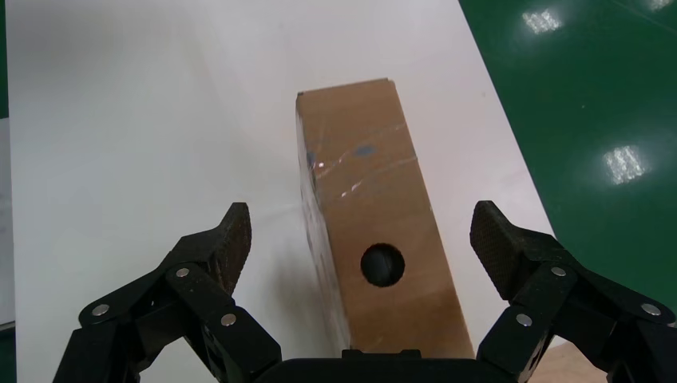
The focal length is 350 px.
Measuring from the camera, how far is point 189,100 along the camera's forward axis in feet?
1.323

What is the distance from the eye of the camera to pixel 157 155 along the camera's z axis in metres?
0.387

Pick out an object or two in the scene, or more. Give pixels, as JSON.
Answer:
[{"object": "box", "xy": [375, 183]}]

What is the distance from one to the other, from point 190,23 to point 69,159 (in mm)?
212

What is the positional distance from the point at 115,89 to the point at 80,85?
4.2 centimetres

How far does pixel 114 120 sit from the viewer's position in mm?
396

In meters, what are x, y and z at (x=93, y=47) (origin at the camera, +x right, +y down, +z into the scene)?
(-0.298, -0.178, 0.415)

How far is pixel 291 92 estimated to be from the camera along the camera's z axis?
40.3cm

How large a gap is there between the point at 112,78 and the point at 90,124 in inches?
2.37

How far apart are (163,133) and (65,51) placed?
0.164 m

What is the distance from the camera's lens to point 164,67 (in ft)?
1.350

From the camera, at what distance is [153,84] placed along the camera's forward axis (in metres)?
0.407

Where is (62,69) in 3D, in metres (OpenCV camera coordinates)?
(-0.329, -0.149, 0.407)

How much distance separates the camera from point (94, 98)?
40.1 centimetres

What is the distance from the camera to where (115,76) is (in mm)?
408
